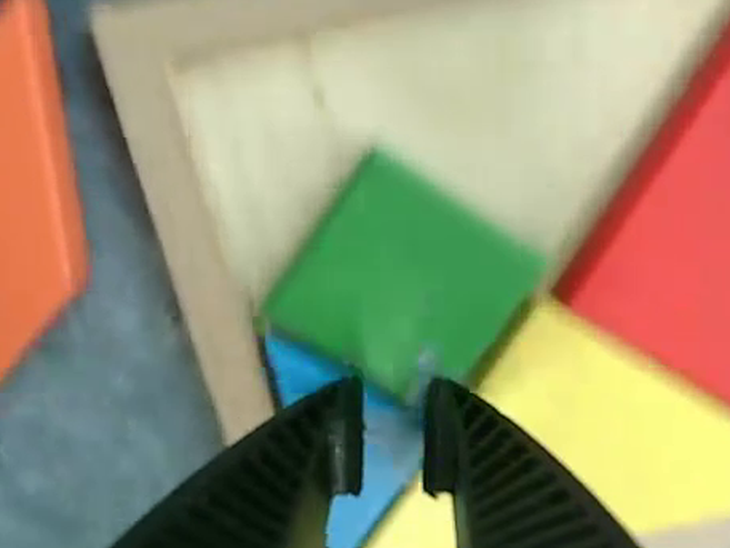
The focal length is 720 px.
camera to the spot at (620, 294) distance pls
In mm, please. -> Roughly 119mm
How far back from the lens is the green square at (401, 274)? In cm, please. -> Roughly 12cm
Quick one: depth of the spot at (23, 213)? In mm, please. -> Roughly 118mm
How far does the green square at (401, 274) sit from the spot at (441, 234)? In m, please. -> Roughly 0.01m
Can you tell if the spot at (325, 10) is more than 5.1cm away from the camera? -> Yes
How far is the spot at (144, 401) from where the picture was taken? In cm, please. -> Roughly 14cm
